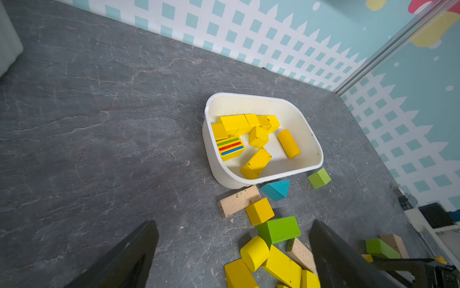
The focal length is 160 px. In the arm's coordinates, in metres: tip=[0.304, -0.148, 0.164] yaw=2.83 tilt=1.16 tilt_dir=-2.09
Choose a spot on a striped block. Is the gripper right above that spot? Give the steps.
Striped block: pixel (230, 148)
Going straight down, the gripper lands at: (182, 251)
Offset right in the picture: about 0.053 m
Offset up in the picture: about 0.143 m
Picture right, in the arm's axes = (cos(yaw), sin(yaw)) = (cos(2.83), sin(2.83)) = (-0.952, 0.307)
Picture up, in the arm's axes = (-sin(yaw), cos(yaw)) = (-0.307, -0.952)
Move = offset right * picture right + offset up * picture up = 0.053 * (-0.952, 0.307) + 0.143 * (-0.307, -0.952) = (-0.094, -0.120) m
New position = tip + move = (0.304, -0.148) + (-0.094, -0.120) = (0.210, -0.268) m
Distance to move = sqrt((-0.094)^2 + (-0.120)^2) = 0.152 m
Lined up (within 0.02 m)? 0.152 >= 0.02, so no
